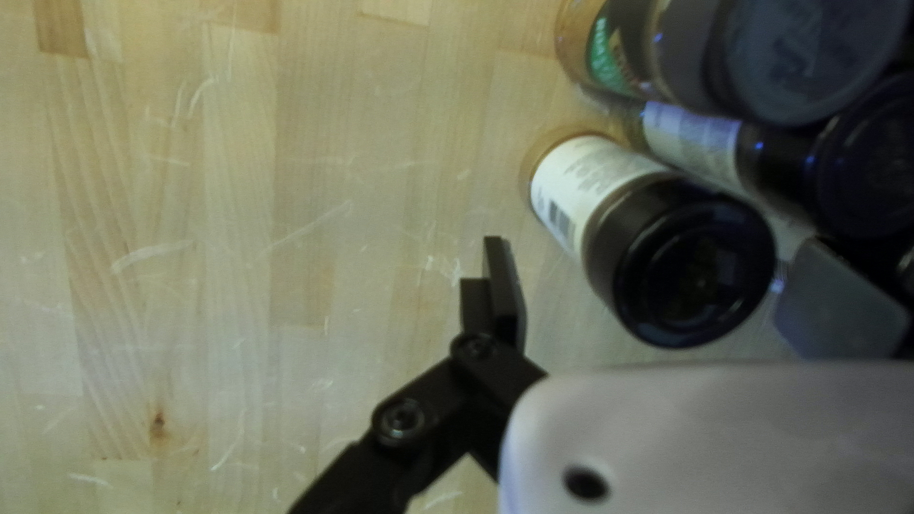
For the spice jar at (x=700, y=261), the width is 4.4 cm.
